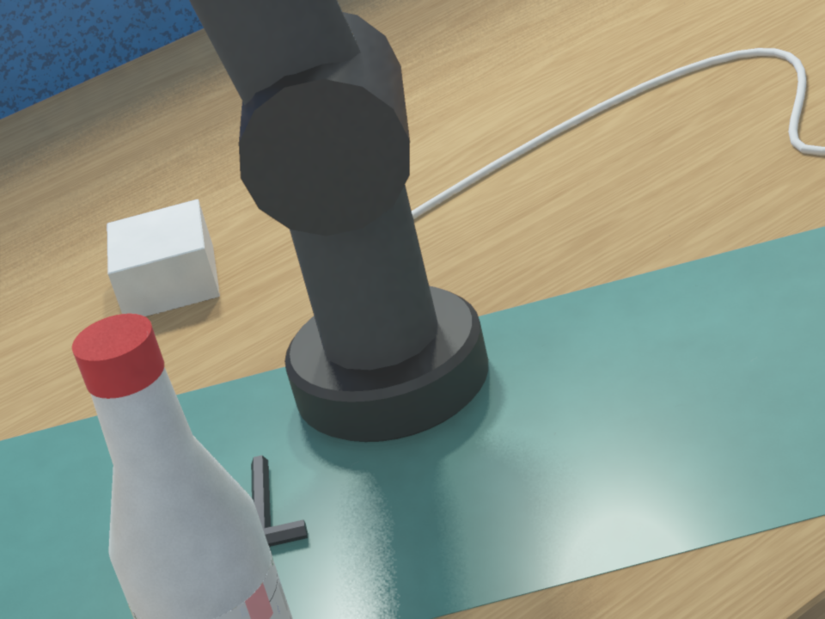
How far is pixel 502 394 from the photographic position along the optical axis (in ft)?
2.99

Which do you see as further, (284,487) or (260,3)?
(284,487)

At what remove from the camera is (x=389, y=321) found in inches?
34.66

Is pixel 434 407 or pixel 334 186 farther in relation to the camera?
pixel 434 407

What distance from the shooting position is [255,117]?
79.6cm

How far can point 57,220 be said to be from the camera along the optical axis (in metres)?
1.21

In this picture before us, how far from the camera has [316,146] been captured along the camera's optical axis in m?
0.81

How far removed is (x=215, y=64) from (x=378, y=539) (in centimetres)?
68.6

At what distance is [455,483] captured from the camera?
33.55 inches

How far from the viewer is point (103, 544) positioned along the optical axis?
0.87m

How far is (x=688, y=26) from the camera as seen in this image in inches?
50.10

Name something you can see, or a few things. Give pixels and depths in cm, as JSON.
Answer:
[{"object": "hex key", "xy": [264, 509], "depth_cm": 85.4}, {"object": "box", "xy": [161, 260], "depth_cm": 104.7}]

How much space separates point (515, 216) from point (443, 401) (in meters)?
0.23

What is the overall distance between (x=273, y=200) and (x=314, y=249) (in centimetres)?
4.9

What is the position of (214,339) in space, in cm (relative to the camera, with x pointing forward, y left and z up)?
(102.5, 12.5, -1.9)

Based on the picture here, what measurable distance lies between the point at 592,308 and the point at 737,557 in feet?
0.78

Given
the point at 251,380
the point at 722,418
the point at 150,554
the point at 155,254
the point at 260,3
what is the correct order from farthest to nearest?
the point at 155,254 → the point at 251,380 → the point at 722,418 → the point at 260,3 → the point at 150,554

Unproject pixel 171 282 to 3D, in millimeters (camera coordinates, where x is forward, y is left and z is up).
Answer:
(1056, 157, 18)
